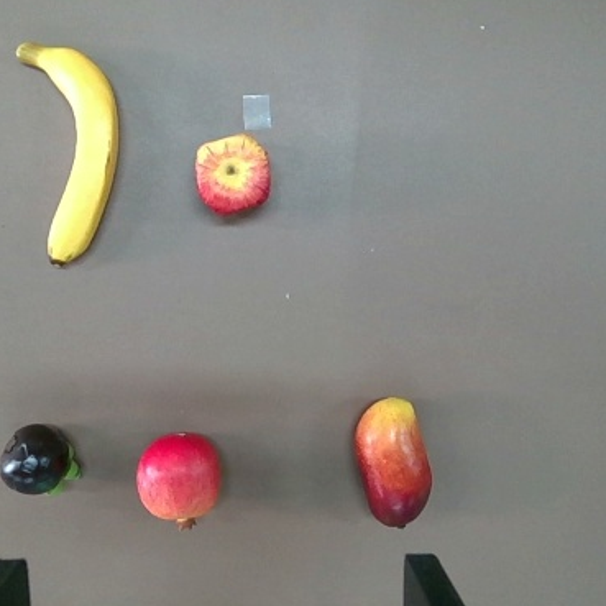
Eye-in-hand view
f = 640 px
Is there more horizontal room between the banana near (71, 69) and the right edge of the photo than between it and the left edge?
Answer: Yes
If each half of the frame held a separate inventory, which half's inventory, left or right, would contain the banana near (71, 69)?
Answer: Left
